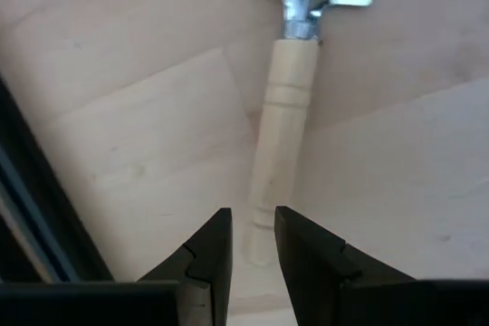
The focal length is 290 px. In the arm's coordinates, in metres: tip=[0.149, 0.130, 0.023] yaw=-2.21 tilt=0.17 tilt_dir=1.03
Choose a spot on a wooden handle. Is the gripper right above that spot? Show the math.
Wooden handle: at (283, 136)
Where the gripper would land: (253, 197)
Offset right in the image: about 0.011 m
Offset up in the image: about 0.027 m
Image right, in the arm's axes = (cos(yaw), sin(yaw)) = (cos(-2.21), sin(-2.21)) = (-0.597, -0.803)
Image up, in the arm's axes = (-sin(yaw), cos(yaw)) = (0.803, -0.597)
Move = offset right * image right + offset up * image up = 0.011 * (-0.597, -0.803) + 0.027 * (0.803, -0.597) = (0.015, -0.025) m
Goal = tip + move = (0.149, 0.130) + (0.015, -0.025) = (0.164, 0.105) m
Distance to move = sqrt(0.015^2 + (-0.025)^2) = 0.029 m
Lined up (within 0.02 m)? 0.029 >= 0.02, so no
